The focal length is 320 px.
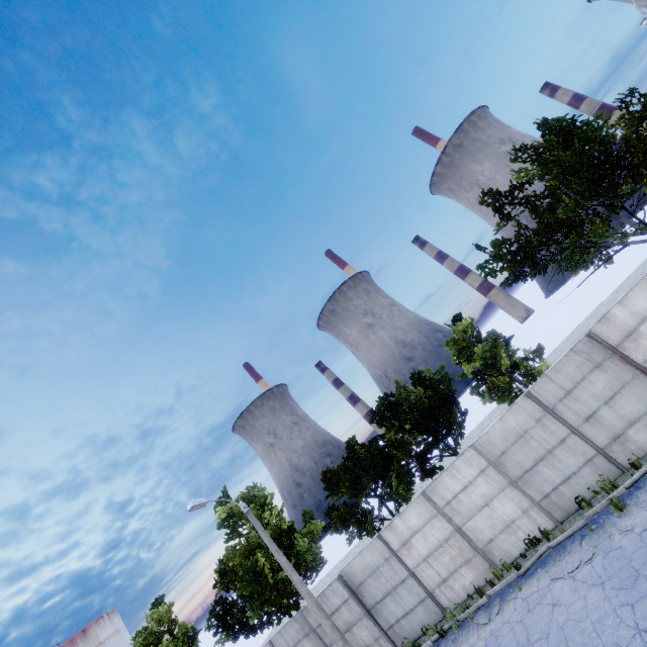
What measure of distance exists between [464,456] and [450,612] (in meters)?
5.87

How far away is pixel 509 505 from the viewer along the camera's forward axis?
12164mm

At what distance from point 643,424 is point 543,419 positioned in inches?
109

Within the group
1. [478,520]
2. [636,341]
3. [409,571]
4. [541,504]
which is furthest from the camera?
[409,571]

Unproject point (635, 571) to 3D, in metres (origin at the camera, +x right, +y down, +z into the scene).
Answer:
(7.60, 6.04, 7.88)

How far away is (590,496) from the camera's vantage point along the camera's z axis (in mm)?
11156

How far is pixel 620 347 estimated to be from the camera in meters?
11.0

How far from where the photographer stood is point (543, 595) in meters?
9.66

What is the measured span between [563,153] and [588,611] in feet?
53.7

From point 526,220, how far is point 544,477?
8420 centimetres

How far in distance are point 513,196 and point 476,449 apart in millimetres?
13438

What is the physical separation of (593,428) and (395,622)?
445 inches

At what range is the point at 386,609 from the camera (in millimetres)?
13914

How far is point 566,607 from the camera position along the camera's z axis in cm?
871

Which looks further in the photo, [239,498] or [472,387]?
[239,498]

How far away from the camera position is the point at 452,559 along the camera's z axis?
42.3 ft

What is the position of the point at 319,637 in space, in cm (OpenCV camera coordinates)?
(-17, 1470, 1515)

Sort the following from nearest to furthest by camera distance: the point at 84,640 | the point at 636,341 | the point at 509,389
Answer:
the point at 636,341 → the point at 509,389 → the point at 84,640

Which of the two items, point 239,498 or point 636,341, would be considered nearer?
point 636,341

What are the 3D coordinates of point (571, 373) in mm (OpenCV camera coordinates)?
(8751, 1764, 11406)

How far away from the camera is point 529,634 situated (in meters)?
9.03

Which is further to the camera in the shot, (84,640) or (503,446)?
(84,640)

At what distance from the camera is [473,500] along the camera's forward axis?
41.6ft
